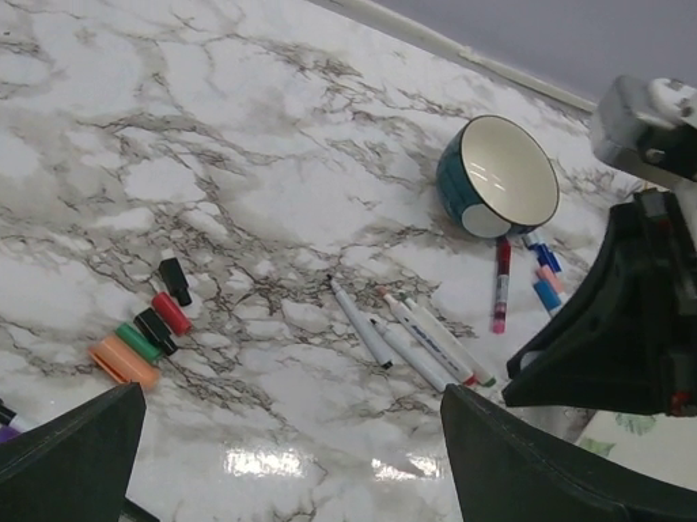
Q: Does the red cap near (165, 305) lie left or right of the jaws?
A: Left, no doubt.
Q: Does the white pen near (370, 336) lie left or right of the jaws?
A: Right, no doubt.
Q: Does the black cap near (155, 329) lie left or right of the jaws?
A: Left, no doubt.
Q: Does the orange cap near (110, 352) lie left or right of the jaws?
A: Left, no doubt.
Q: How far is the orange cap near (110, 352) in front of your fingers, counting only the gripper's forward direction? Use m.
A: Looks like 0.115 m.
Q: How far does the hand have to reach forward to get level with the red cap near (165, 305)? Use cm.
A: Looks like 16.0 cm.
